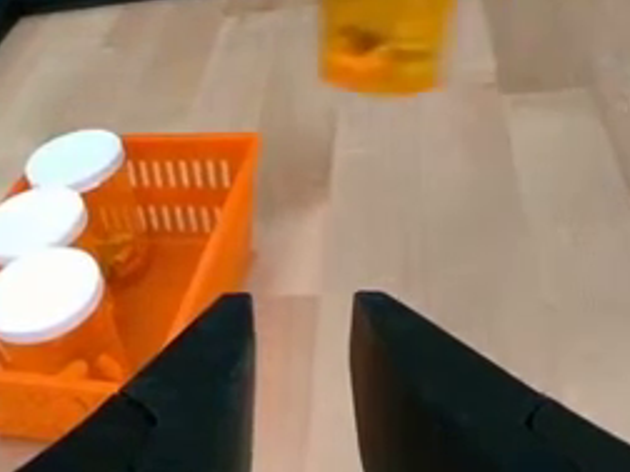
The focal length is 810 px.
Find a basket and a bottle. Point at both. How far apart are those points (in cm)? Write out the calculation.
Basket: pixel (188, 168), depth ≈ 39.0 cm
Bottle: pixel (78, 166), depth ≈ 37.1 cm
Offset in the image plane ≈ 5.0 cm
Depth offset = 39.0 − 37.1 = 1.9 cm
Total distance = √(offset in the image plane² + depth offset²) = √(5.0² + 1.9²) = 5.3 cm
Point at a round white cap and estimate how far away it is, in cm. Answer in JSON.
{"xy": [38, 221], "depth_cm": 34.5}
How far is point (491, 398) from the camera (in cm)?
7.3
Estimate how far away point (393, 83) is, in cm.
25.5
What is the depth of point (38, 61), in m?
0.629
